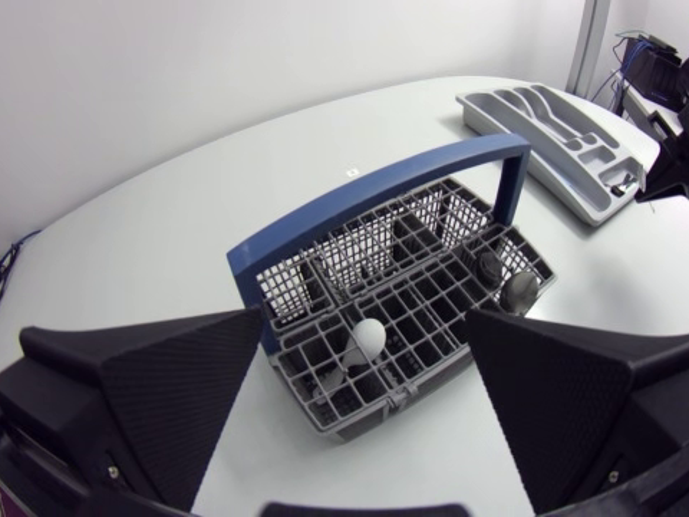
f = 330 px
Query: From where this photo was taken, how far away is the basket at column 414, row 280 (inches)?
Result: Roughly 9.5 inches
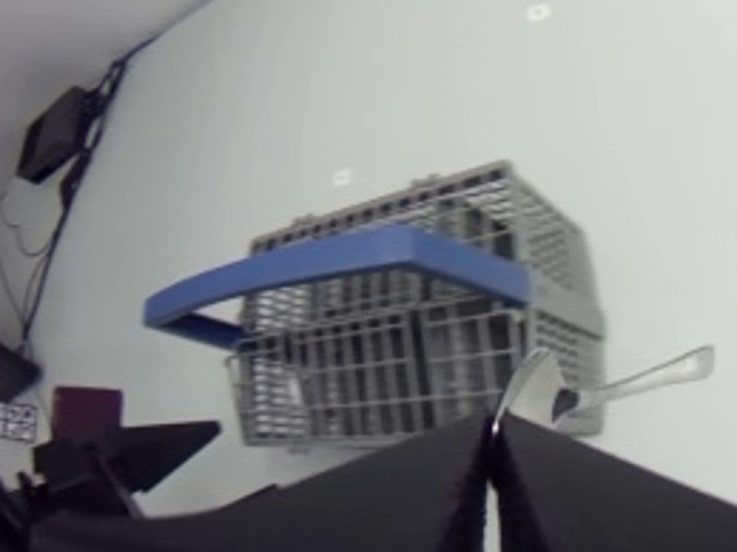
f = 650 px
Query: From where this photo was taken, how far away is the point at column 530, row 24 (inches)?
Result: Roughly 19.9 inches
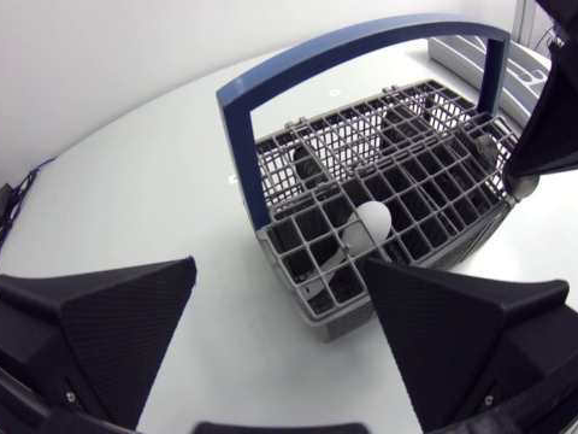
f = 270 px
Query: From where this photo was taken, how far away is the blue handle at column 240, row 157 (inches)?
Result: Roughly 4.6 inches
